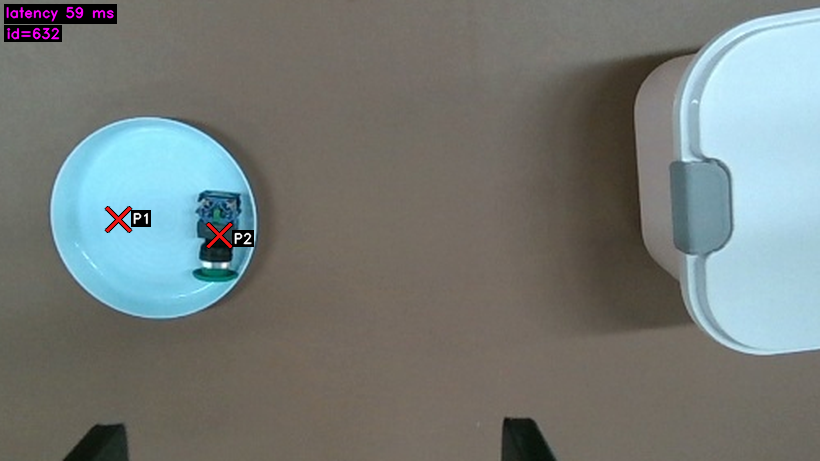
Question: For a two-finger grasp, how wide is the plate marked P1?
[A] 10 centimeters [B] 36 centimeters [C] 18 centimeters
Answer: C

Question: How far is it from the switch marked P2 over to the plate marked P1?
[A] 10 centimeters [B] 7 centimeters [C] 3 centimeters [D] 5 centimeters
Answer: A

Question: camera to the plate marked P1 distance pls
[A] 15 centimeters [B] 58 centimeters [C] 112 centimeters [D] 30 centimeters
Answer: B

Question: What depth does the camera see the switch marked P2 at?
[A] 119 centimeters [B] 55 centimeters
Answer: B

